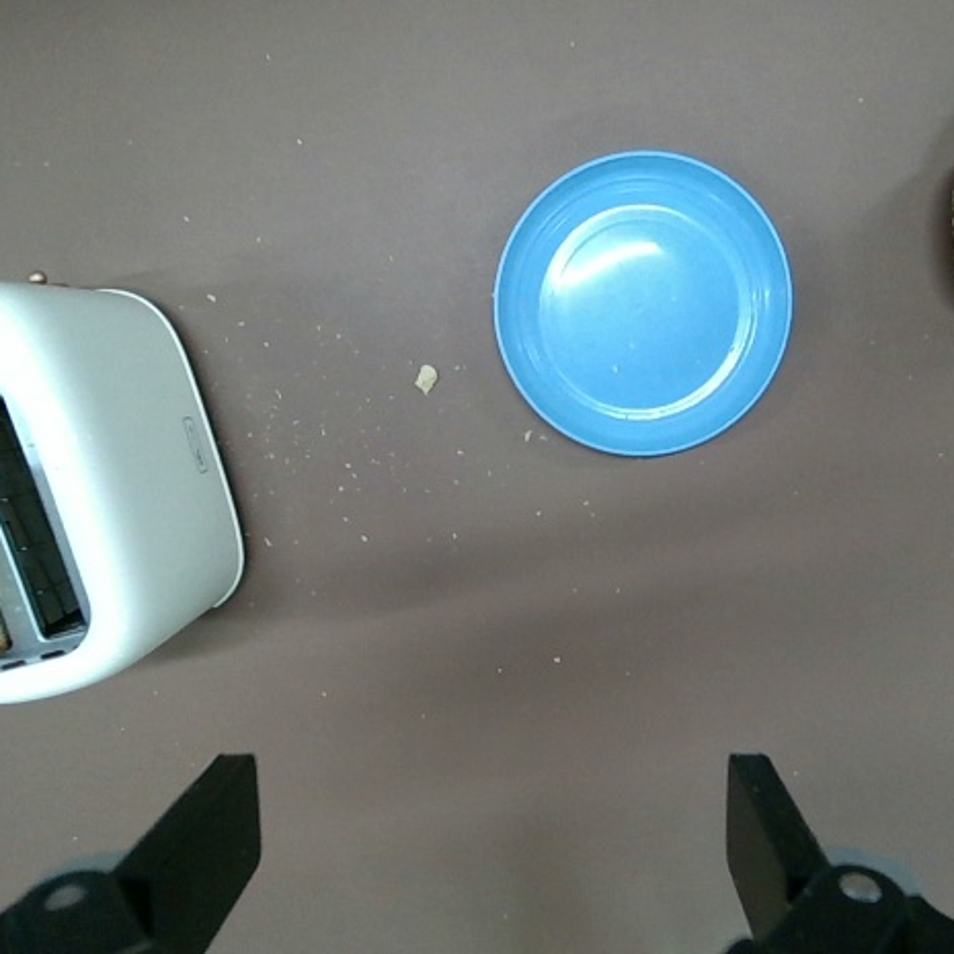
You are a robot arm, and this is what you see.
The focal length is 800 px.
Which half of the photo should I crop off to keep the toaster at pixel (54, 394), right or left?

right

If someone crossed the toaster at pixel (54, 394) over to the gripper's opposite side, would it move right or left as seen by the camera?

right

